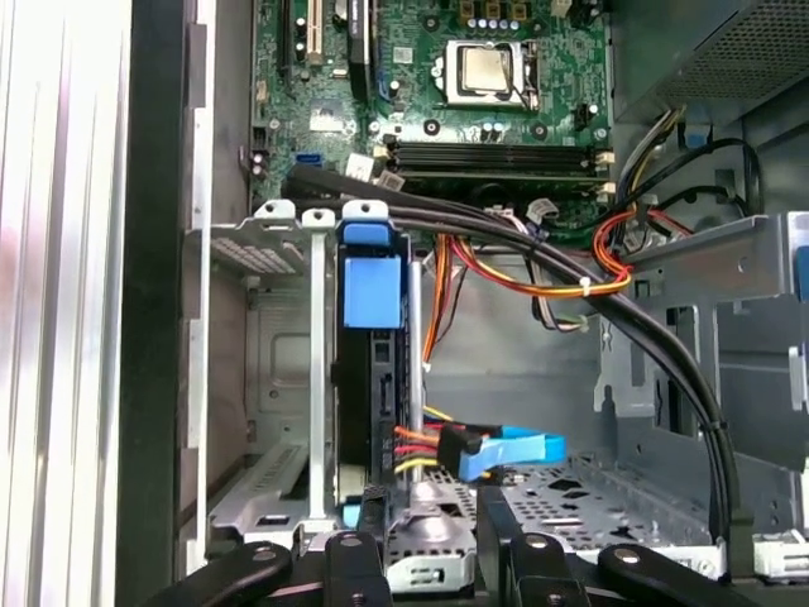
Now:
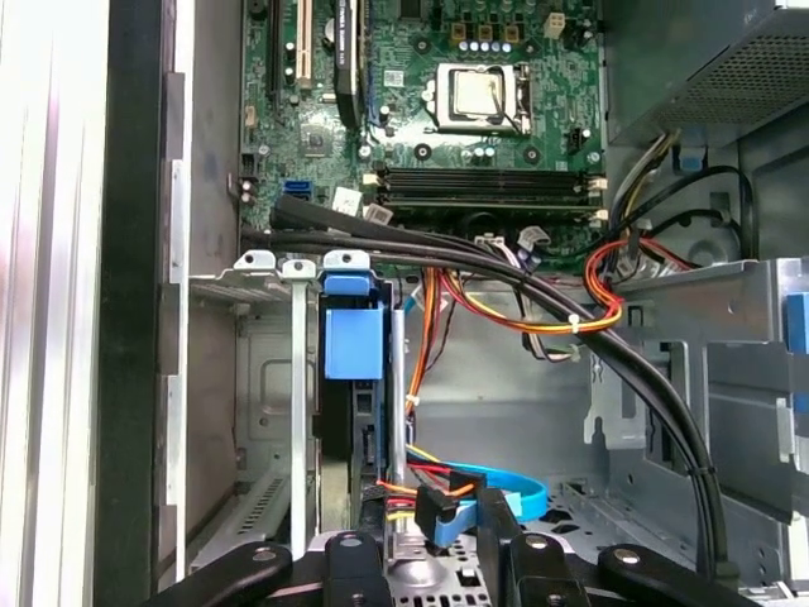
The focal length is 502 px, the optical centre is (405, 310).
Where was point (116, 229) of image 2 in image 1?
[141, 174]
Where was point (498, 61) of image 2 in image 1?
[506, 38]
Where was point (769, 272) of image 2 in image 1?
[779, 226]
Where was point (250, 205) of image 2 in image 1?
[261, 178]
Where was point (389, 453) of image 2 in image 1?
[406, 406]
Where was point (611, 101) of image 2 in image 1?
[617, 79]
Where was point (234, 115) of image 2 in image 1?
[245, 89]
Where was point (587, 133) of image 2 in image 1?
[594, 109]
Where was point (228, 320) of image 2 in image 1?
[239, 292]
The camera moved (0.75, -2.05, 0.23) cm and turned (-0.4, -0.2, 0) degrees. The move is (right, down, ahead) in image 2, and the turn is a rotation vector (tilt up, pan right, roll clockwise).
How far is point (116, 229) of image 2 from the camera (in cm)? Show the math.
In image 1: (141, 174)
Lens distortion: small
With the camera's turn undone = (141, 174) rotated by (0.4, 0.2, 0) degrees = (143, 170)
Parallax in y = 170 - 229 = -59 px
Pixels from centre = 170 - 310 = -140 px
Depth = (focal length × move down - pixels from centre × move ahead) / parallax = (502 × (-2.05) - (-140) × 0.23) / (-59) = (-1029.1 - (-32.2)) / (-59) = -996.9 / (-59) = 16.9 cm
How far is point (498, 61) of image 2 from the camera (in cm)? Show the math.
In image 1: (506, 38)
Lens distortion: small
With the camera's turn undone = (506, 38) rotated by (0.4, 0.2, 0) degrees = (508, 33)
Parallax in y = 33 - 61 = -28 px
Pixels from centre = 33 - 310 = -277 px
Depth = (focal length × move down - pixels from centre × move ahead) / parallax = (502 × (-2.05) - (-277) × 0.23) / (-28) = (-1029.1 - (-63.71)) / (-28) = -965.39 / (-28) = 34.5 cm
